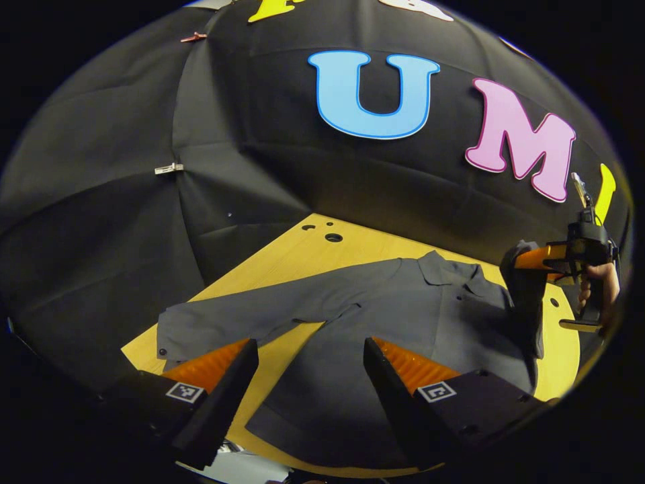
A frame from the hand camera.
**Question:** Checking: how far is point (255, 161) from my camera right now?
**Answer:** 66.0cm or so.

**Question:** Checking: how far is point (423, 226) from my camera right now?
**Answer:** 60.1cm or so.

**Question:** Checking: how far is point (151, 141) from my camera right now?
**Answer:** 42.5cm or so.

